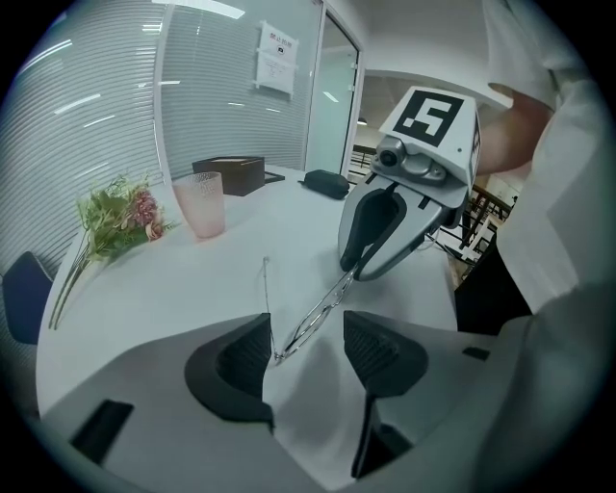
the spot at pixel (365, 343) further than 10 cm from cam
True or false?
false
